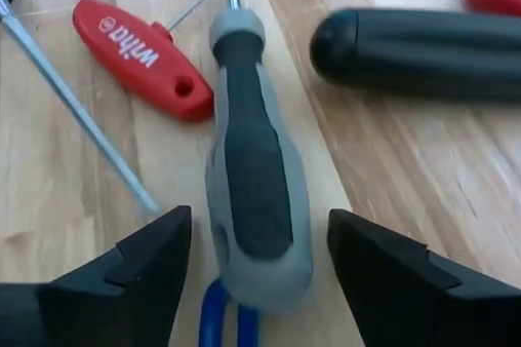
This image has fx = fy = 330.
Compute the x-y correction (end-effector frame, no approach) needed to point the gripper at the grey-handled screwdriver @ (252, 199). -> Left: 0.4 centimetres, up: 1.7 centimetres.
